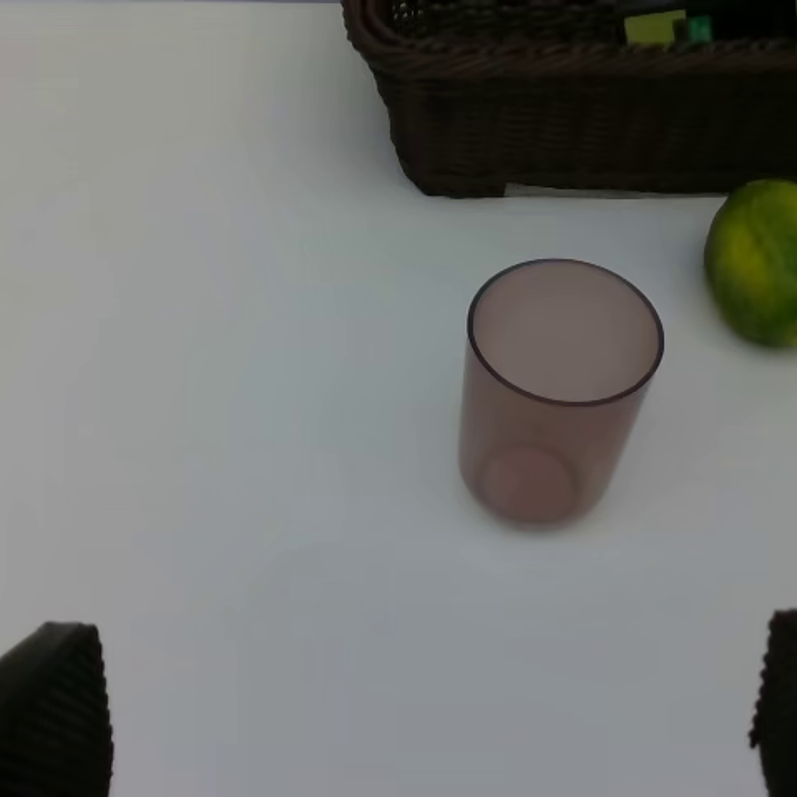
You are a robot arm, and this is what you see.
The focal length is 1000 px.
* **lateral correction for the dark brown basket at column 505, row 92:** 45 millimetres to the right
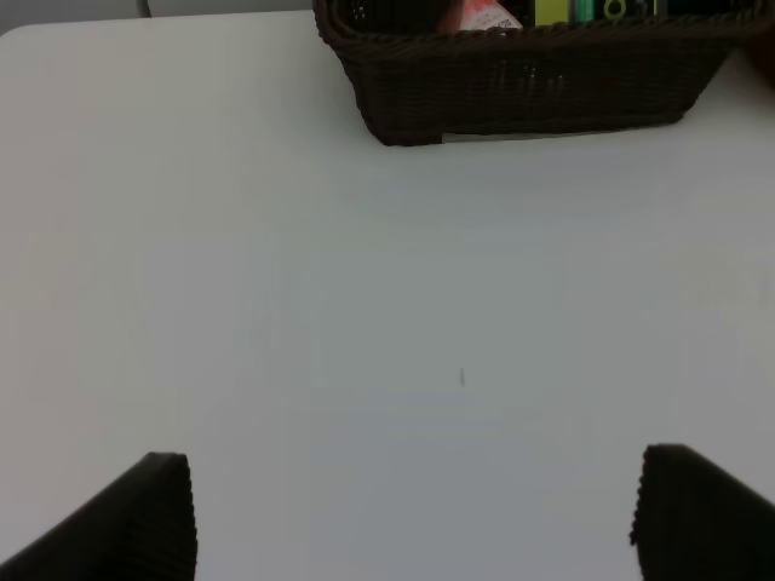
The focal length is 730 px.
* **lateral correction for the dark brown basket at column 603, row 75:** 135 millimetres to the right
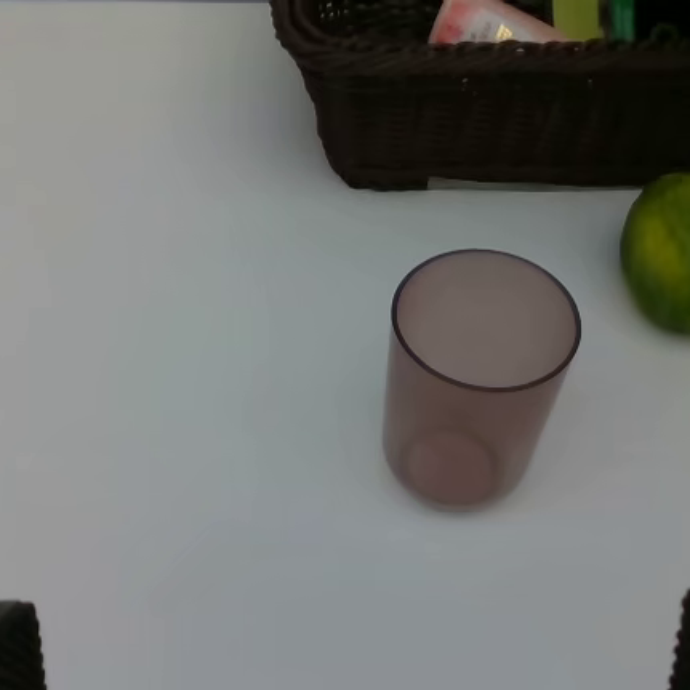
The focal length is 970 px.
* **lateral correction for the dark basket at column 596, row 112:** 128 millimetres to the right
